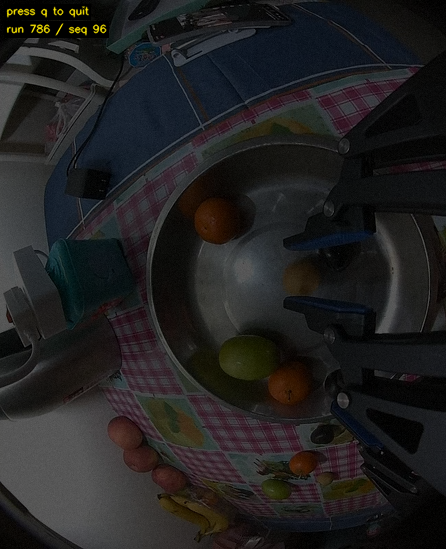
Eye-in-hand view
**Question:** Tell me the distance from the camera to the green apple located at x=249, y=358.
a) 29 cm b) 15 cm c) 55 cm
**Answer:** b) 15 cm

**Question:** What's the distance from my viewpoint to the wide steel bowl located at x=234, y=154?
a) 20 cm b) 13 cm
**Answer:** b) 13 cm

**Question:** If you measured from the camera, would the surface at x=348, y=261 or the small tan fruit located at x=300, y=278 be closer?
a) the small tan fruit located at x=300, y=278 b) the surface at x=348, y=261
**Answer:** b) the surface at x=348, y=261

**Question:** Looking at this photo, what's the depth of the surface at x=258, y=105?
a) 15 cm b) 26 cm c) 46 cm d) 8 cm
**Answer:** a) 15 cm

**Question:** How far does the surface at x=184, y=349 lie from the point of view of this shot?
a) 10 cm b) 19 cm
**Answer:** b) 19 cm

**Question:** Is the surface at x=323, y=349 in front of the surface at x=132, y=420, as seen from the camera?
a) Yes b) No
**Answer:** a) Yes

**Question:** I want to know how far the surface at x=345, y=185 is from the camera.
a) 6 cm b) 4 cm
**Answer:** a) 6 cm

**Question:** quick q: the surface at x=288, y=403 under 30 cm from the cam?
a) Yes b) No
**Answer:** a) Yes

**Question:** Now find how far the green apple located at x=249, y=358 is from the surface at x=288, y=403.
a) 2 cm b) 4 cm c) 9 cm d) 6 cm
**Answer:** d) 6 cm

